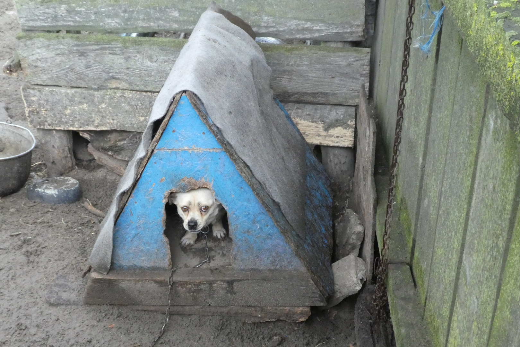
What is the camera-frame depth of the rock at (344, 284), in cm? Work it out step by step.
Opposite edges: (361, 258), (322, 308)
Actual size across the line of sight: about 39.1 cm
Size in pixels = sqrt((361 - 322)^2 + (308 - 258)^2) = 63 px
Focal length: about 480 px
Depth = focal length * actual size / size in pixels = 480 * 39.1 / 63 = 297.9 cm
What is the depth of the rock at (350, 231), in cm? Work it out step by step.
Opposite edges: (348, 208), (347, 255)
Actual size across the line of sight: about 32.1 cm
Size in pixels = sqrt((348 - 347)^2 + (255 - 208)^2) = 47 px
Depth = focal length * actual size / size in pixels = 480 * 32.1 / 47 = 327.8 cm
